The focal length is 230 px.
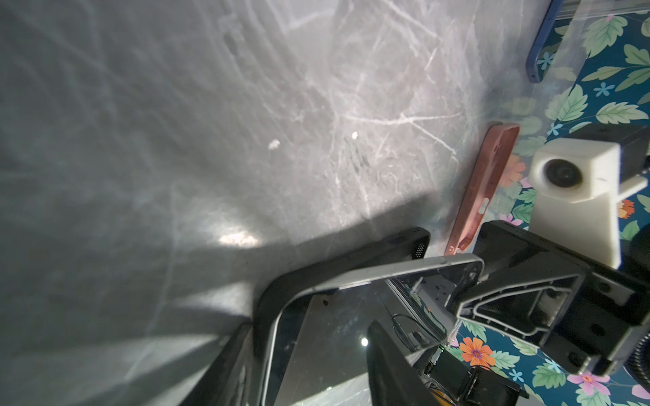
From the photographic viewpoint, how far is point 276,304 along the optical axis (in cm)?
8.7

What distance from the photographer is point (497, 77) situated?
184 millimetres

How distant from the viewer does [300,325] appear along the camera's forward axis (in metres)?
0.093

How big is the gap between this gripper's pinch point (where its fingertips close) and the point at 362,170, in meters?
0.073

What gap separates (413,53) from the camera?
0.103m

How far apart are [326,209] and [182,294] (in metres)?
0.062

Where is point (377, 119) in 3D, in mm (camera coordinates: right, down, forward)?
(30, -37, 103)

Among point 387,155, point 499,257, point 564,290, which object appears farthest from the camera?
point 499,257

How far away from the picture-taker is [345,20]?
0.074 metres

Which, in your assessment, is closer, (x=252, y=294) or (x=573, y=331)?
(x=252, y=294)

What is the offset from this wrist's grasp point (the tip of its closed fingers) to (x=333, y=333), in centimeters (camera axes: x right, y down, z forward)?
(1.0, 0.4, 0.8)

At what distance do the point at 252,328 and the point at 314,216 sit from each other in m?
0.048

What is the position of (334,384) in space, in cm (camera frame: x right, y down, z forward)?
(1.1, 8.2, 11.1)

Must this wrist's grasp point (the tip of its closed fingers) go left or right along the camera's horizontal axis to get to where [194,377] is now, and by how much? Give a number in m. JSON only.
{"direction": "left", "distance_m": 0.044}

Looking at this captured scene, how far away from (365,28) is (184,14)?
0.060 m

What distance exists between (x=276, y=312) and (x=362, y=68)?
9.3cm

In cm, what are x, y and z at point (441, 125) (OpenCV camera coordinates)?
(8.4, -4.9, 14.7)

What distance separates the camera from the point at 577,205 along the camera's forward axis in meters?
0.153

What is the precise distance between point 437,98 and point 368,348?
0.129 m

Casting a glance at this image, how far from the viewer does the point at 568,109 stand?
551 millimetres

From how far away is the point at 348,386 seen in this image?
0.705 ft

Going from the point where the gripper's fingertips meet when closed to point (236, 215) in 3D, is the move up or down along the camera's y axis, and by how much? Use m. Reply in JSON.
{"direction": "up", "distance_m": 0.048}

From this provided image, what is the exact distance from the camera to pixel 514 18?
164mm

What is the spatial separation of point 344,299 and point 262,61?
0.300 ft

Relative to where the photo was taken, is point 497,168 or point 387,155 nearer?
point 387,155

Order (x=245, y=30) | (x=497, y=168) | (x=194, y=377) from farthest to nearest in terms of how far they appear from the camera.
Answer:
(x=497, y=168) > (x=194, y=377) > (x=245, y=30)

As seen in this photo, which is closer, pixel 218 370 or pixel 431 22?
pixel 218 370
